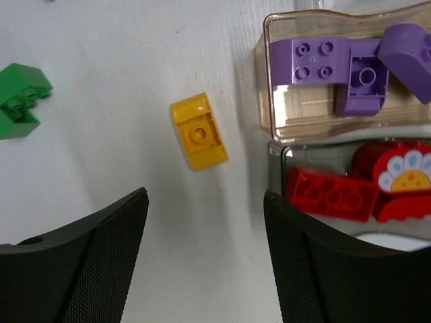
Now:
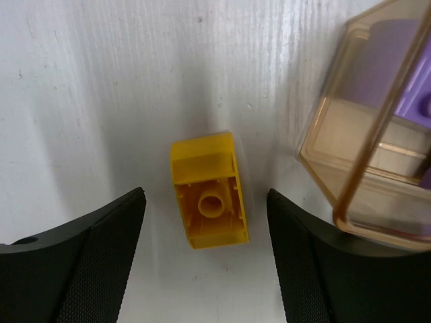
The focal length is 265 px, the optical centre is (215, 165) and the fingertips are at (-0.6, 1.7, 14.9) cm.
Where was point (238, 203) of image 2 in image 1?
[214, 129]
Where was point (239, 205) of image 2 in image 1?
[215, 130]
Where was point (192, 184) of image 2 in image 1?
[186, 121]
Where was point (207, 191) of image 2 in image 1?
[195, 124]
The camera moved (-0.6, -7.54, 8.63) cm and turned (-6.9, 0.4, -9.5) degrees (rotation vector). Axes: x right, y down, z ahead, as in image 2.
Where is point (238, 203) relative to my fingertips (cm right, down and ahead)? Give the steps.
Match in image 1: (214, 129)
Lens distortion: small
With the camera's turn undone = (214, 129) rotated by (6.9, -0.4, 9.5) degrees = (221, 96)
Shift in y = 96 − 203 = -107 px
Pixels from centre = 96 − 165 = -69 px
Depth = (focal length × move down − pixels from centre × move ahead) ÷ shift = (265 × (-7.54) − (-69) × 8.63) ÷ (-107) = (-1998.1 − (-595.47)) ÷ (-107) = -1402.63 ÷ (-107) = 13.1 cm
Right of the camera = (x − centre x) × depth ÷ focal length = (238 − 215) × 13.1 ÷ 265 = 1.1 cm
Down from the camera = (y − centre y) × depth ÷ focal length = (203 − 165) × 13.1 ÷ 265 = 1.9 cm
Offset = (right, down, depth) − fingertips = (1.1, 1.9, 13.1) − (-0.6, 1.7, 14.9) = (1.7, 0.2, -1.8) cm
Would closing now pinch that exact spot? maybe
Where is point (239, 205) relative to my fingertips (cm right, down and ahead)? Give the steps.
Match in image 1: (215, 130)
Lens distortion: small
With the camera's turn undone = (215, 130) rotated by (6.9, -0.4, 9.5) degrees = (222, 97)
Shift in y = 97 − 205 = -108 px
Pixels from centre = 97 − 165 = -68 px
Depth = (focal length × move down − pixels from centre × move ahead) ÷ shift = (265 × (-7.54) − (-68) × 8.63) ÷ (-108) = (-1998.1 − (-586.84)) ÷ (-108) = -1411.26 ÷ (-108) = 13.1 cm
Right of the camera = (x − centre x) × depth ÷ focal length = (239 − 215) × 13.1 ÷ 265 = 1.2 cm
Down from the camera = (y − centre y) × depth ÷ focal length = (205 − 165) × 13.1 ÷ 265 = 2.0 cm
Offset = (right, down, depth) − fingertips = (1.2, 2.0, 13.1) − (-0.6, 1.7, 14.9) = (1.8, 0.3, -1.8) cm
Would closing now pinch that exact spot? maybe
